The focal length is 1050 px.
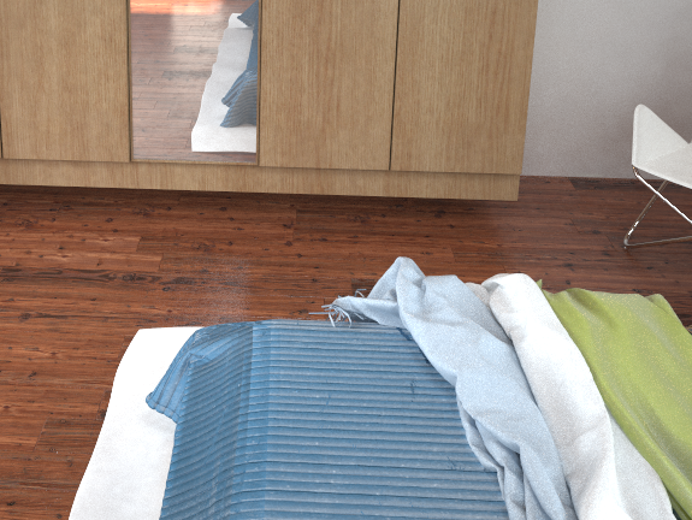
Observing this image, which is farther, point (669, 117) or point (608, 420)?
point (669, 117)

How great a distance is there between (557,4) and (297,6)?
115 cm

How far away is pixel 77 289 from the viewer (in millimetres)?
3153

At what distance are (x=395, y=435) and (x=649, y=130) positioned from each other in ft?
6.03

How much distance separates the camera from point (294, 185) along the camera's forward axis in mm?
3604

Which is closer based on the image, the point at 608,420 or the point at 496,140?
the point at 608,420

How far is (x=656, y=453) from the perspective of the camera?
1.92m

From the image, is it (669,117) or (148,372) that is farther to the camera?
(669,117)

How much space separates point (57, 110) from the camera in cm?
342

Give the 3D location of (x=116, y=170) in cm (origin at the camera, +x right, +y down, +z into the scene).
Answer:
(-79, -30, 356)

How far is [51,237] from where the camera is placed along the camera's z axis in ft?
11.4

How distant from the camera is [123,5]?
327cm

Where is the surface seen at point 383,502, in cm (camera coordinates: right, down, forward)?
(6, 41, 189)

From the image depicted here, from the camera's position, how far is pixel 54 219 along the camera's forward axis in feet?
11.8

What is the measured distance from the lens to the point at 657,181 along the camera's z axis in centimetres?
423

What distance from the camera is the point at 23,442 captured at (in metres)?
2.47

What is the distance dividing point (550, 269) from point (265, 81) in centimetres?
109

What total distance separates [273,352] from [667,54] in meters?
2.41

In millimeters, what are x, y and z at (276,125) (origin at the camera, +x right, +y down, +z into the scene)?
(-230, -444, 3472)

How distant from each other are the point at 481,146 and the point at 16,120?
1.56 metres

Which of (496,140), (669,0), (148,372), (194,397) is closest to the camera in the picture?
(194,397)

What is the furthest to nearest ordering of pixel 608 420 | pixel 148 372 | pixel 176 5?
pixel 176 5
pixel 148 372
pixel 608 420

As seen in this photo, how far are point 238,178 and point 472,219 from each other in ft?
2.77
